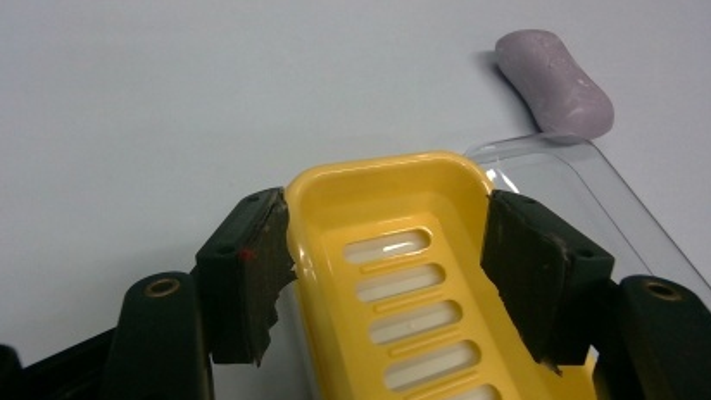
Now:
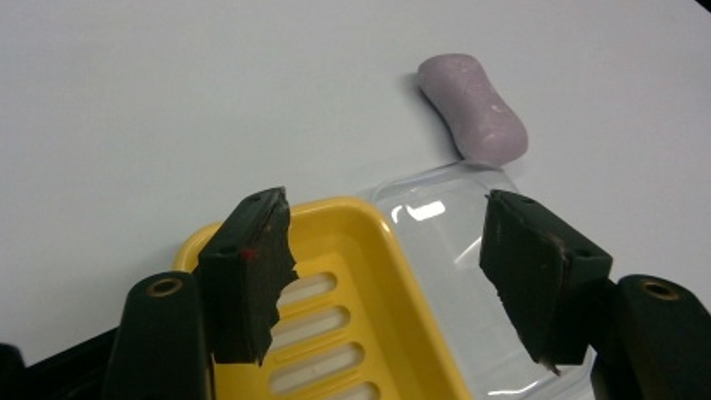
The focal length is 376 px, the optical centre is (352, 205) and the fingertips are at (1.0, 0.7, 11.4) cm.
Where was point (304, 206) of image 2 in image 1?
[394, 158]
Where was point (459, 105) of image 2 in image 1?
[543, 79]
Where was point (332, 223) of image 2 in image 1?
[423, 180]
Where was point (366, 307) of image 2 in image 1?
[462, 267]
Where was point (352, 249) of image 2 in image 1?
[446, 208]
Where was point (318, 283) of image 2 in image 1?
[410, 240]
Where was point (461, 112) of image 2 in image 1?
[545, 86]
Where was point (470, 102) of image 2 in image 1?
[555, 76]
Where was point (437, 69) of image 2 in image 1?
[518, 43]
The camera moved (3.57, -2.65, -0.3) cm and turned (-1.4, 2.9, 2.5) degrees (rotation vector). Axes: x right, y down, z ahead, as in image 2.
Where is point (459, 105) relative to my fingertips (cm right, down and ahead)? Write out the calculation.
Same point in image 1: (543, 79)
Lens distortion: small
With the camera's turn undone = (543, 79) rotated by (1.4, -2.9, -2.5) degrees = (515, 64)
Parallax in x = 515 - 459 = 56 px
Pixels from centre = 515 - 352 = 163 px
Depth = (focal length * move right - pixels from centre * move ahead) / parallax = (376 * 3.57 - 163 * (-0.3)) / 56 = (1342.32 - (-48.9)) / 56 = 1391.22 / 56 = 24.8 cm
Right of the camera = (x - centre x) * depth / focal length = (459 - 352) * 24.8 / 376 = 7.1 cm
Down from the camera = (y - centre y) * depth / focal length = (105 - 205) * 24.8 / 376 = -6.6 cm
From the fingertips = (right, down, depth) - fingertips = (7.1, -6.6, 24.8) - (1.0, 0.7, 11.4) = (6.1, -7.3, 13.4) cm
Would closing now pinch that exact spot? no
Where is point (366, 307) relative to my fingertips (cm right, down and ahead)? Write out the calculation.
Same point in image 1: (462, 267)
Lens distortion: small
With the camera's turn undone = (462, 267) rotated by (1.4, -2.9, -2.5) degrees = (444, 252)
Parallax in x = 444 - 366 = 78 px
Pixels from centre = 444 - 352 = 92 px
Depth = (focal length * move right - pixels from centre * move ahead) / parallax = (376 * 3.57 - 92 * (-0.3)) / 78 = (1342.32 - (-27.6)) / 78 = 1369.92 / 78 = 17.6 cm
Right of the camera = (x - centre x) * depth / focal length = (366 - 352) * 17.6 / 376 = 0.7 cm
Down from the camera = (y - centre y) * depth / focal length = (307 - 205) * 17.6 / 376 = 4.8 cm
From the fingertips = (right, down, depth) - fingertips = (0.7, 4.8, 17.6) - (1.0, 0.7, 11.4) = (-0.3, 4.1, 6.2) cm
Would closing now pinch that exact spot? no
